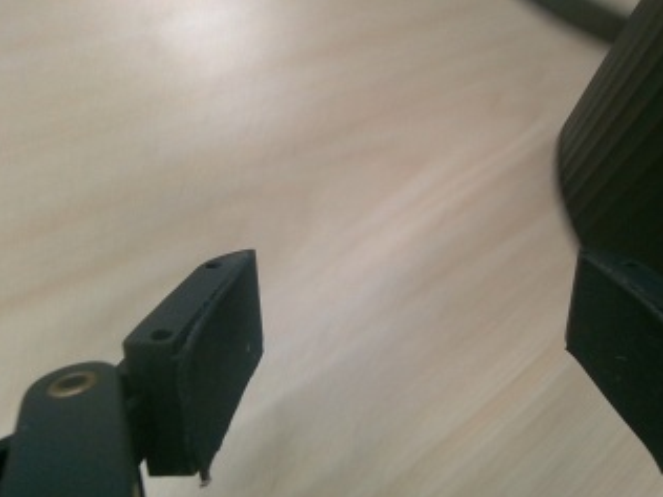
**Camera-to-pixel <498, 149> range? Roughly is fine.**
About 228 mm

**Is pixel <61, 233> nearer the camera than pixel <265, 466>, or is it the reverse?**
Pixel <265, 466>

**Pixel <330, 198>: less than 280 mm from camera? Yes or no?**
Yes

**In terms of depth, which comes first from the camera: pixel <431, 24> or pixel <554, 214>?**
Pixel <554, 214>

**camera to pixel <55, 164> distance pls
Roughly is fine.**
About 199 mm

